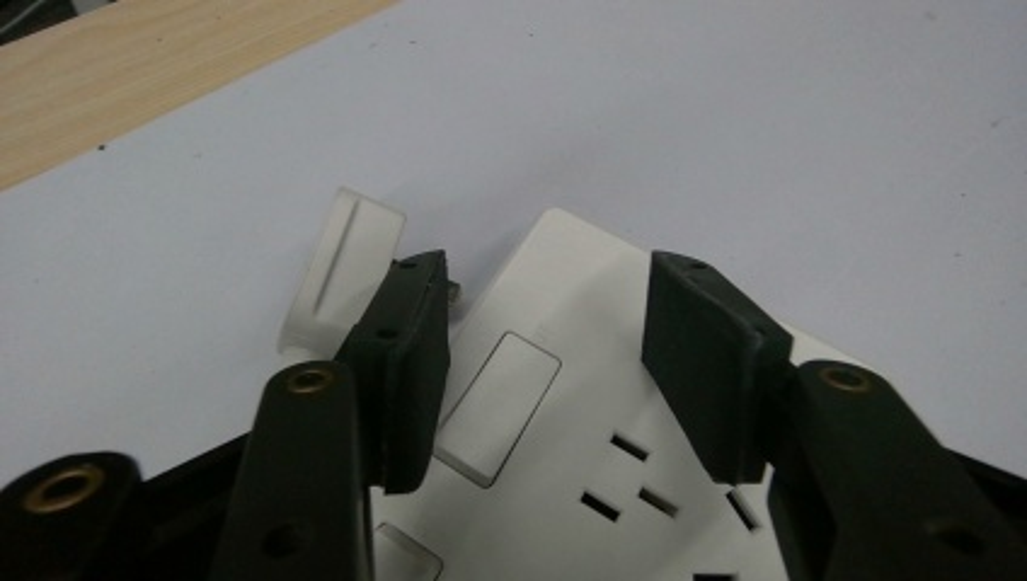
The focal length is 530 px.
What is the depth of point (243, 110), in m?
0.17
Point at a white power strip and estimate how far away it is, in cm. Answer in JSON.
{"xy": [570, 400], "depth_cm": 10.5}
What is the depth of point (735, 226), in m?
0.15
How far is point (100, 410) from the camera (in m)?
0.13
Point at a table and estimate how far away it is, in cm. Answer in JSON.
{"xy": [785, 146], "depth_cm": 16.4}
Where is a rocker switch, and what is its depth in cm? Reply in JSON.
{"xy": [500, 405], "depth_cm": 10.5}
